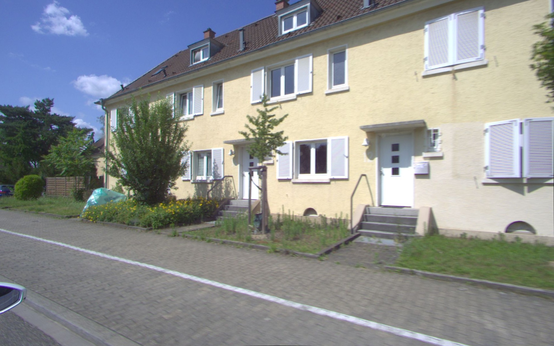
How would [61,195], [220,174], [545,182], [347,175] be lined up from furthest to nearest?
[61,195] > [220,174] > [347,175] > [545,182]

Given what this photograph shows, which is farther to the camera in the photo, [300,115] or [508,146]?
[300,115]

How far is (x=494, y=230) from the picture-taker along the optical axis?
7.04 metres

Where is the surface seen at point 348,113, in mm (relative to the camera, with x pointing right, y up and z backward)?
(2319, 2029, -9192)

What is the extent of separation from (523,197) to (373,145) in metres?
3.80

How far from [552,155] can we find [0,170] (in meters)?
50.9

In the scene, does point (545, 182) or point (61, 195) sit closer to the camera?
point (545, 182)

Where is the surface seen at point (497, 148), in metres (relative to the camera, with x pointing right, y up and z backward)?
(5.40, 0.71, -6.97)

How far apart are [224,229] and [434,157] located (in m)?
6.13

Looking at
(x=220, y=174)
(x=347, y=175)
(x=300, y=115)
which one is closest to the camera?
(x=347, y=175)

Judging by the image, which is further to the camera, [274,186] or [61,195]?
[61,195]

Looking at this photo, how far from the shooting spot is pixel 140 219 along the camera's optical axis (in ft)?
29.2

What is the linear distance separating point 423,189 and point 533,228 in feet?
8.19

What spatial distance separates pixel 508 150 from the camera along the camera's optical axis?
6775 mm

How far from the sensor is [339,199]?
9.32 m

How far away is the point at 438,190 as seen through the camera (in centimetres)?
775

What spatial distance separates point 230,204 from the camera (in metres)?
11.5

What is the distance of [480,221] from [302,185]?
524 centimetres

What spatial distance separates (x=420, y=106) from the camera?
26.3 feet

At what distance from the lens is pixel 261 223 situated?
7.52m

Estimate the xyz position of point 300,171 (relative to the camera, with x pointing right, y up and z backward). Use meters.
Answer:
(0.86, 0.24, -10.47)

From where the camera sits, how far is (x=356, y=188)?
8110 mm

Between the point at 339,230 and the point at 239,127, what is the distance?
5926 millimetres
